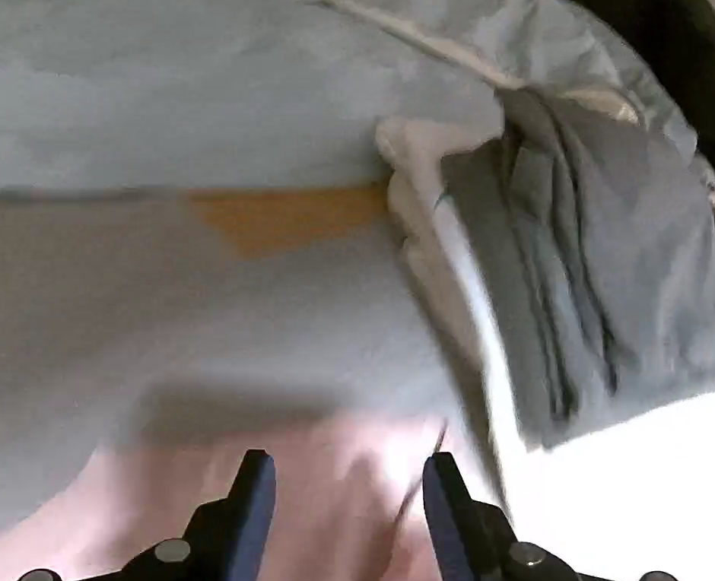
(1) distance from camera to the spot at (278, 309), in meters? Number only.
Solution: 0.154
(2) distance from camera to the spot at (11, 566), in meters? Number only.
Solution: 0.083
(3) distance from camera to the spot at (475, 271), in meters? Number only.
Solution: 0.147
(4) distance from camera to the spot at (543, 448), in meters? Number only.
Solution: 0.140
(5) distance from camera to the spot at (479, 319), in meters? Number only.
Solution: 0.143
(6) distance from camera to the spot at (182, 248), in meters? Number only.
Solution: 0.163
